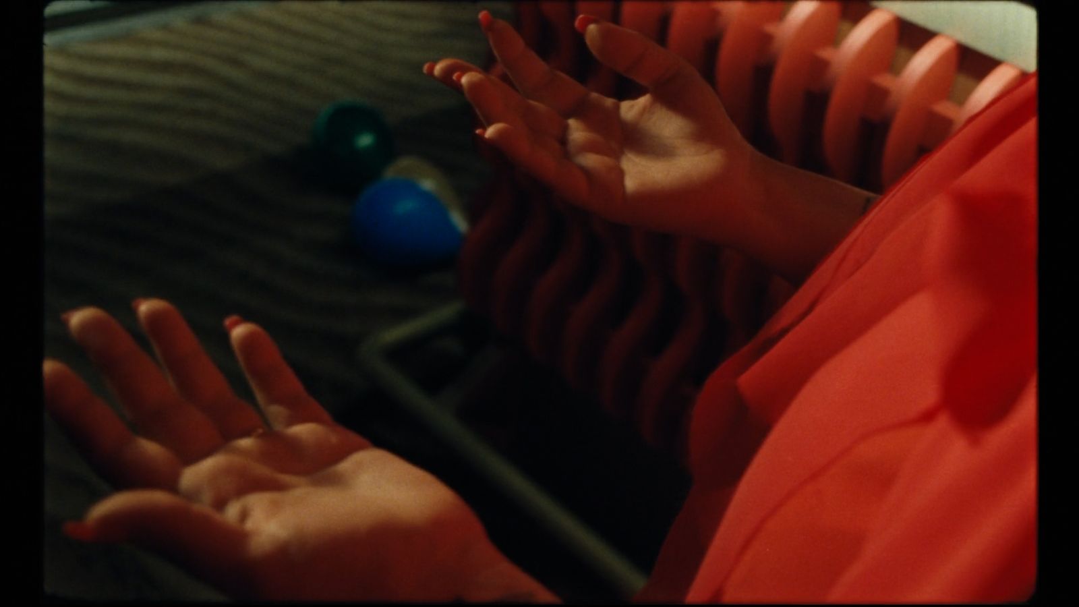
Input: How wide is the blue plastic ball at (402, 224) from the gripper's point of view in centimetres? Tell me briefly.
Output: Maybe 7.4cm.
Input: Width of the green plastic ball at (351, 145) please. Answer in centimetres. Tell me briefly.
Output: 6.6cm
Input: Judging from the image, how far is the blue plastic ball at (402, 224) from the green plastic ball at (351, 145) in centimetres? Tell me briefly.
Output: 11.0cm or so.
Input: Report the depth value at the green plastic ball at (351, 145). Answer in centimetres. Tell me briefly.
Output: Looks like 97.7cm.
